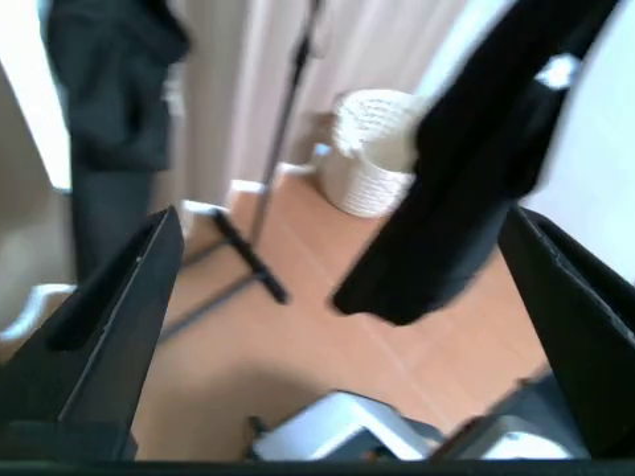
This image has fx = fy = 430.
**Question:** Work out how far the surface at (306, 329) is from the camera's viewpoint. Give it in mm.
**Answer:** That's 1373 mm.

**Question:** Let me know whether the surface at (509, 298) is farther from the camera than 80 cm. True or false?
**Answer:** True

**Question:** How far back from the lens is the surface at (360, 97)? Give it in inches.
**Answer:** The surface at (360, 97) sits about 60.4 in away.

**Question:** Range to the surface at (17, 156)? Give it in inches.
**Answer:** The depth is 31.4 in.

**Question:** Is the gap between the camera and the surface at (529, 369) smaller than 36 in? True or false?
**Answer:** False

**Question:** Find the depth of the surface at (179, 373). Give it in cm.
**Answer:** About 121.4 cm.

